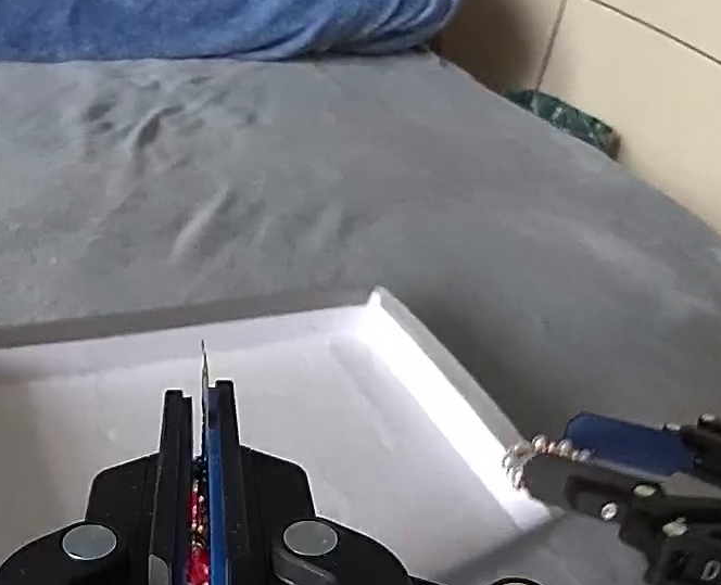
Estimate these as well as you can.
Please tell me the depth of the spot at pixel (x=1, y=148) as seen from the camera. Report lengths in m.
0.511 metres

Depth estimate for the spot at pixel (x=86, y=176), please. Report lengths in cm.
50.9 centimetres

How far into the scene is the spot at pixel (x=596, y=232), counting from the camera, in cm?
70.3 centimetres

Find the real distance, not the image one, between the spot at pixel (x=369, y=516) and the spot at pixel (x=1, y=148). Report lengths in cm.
43.8 centimetres

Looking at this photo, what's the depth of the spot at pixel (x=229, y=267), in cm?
47.5 centimetres

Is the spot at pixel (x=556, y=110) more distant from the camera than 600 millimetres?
Yes

